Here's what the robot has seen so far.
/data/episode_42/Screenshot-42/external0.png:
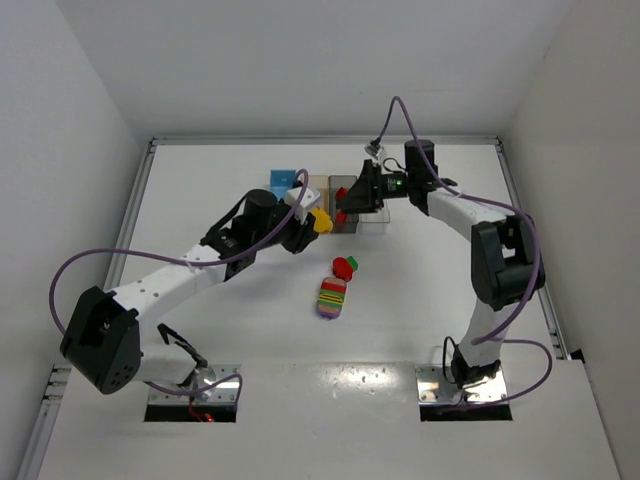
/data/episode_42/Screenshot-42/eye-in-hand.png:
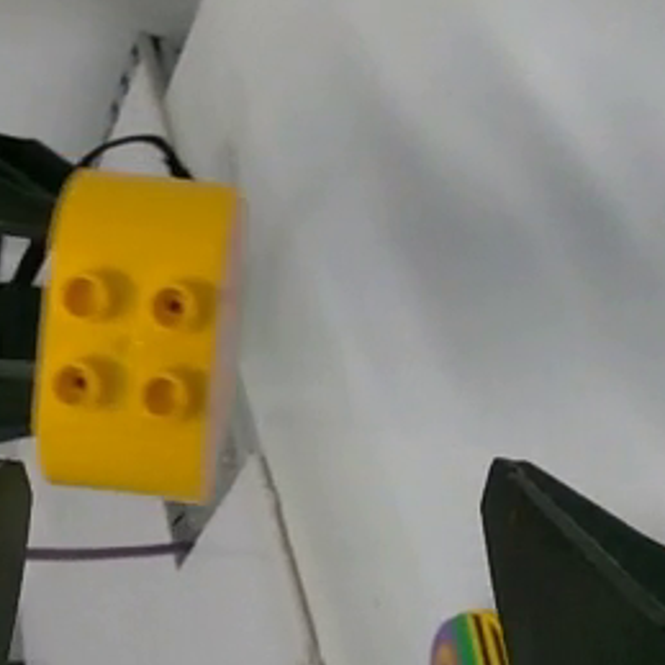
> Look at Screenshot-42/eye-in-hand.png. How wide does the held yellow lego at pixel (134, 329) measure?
roughly 0.035 metres
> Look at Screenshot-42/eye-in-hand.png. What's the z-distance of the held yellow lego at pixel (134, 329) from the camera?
roughly 0.175 metres
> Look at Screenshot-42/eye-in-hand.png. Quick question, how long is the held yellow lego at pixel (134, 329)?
roughly 0.056 metres
